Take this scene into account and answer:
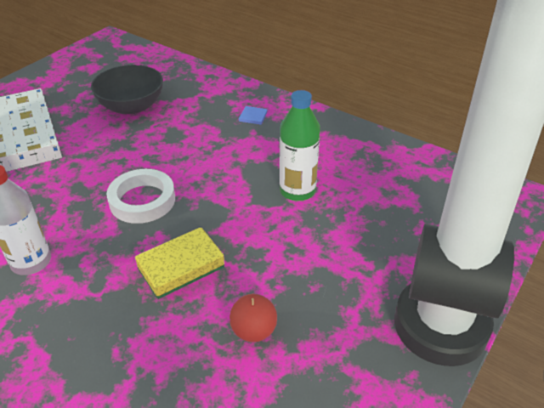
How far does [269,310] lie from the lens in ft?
2.337

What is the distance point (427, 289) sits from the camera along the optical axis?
0.647m

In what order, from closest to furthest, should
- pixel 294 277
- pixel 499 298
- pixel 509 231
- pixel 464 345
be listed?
pixel 499 298, pixel 464 345, pixel 294 277, pixel 509 231

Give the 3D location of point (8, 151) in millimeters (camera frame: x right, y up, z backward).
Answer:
(-457, 91, -984)

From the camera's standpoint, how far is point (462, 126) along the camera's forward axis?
2.322 meters

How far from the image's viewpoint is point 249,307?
709 mm

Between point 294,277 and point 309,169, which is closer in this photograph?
point 294,277

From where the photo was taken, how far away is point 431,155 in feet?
3.367

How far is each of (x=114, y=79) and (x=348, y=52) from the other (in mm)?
1836

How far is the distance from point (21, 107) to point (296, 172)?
0.568 meters

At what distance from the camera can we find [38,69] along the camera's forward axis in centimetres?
125.8

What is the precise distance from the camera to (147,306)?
2.557ft

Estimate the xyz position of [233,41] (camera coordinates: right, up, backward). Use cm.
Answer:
(-19.6, 82.6, -287.6)

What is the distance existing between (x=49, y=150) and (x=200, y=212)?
1.016 feet

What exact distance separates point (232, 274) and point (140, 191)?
0.245 m

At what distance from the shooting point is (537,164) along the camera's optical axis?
7.013ft

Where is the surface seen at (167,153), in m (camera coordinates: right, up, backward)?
(-0.190, 0.092, -1.033)

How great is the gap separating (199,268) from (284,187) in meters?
0.216

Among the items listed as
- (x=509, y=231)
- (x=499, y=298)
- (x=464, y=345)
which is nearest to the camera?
(x=499, y=298)

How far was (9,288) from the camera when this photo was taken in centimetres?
80.2

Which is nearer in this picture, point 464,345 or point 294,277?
point 464,345

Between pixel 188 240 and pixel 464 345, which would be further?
pixel 188 240

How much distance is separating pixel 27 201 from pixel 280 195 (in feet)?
1.279
